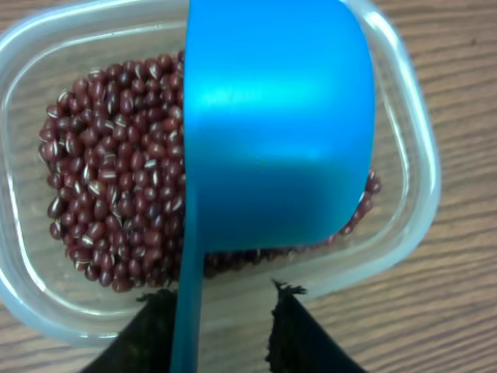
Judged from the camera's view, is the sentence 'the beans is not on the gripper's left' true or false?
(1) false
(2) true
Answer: (1)
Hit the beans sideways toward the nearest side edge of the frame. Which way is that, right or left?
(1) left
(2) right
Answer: (1)
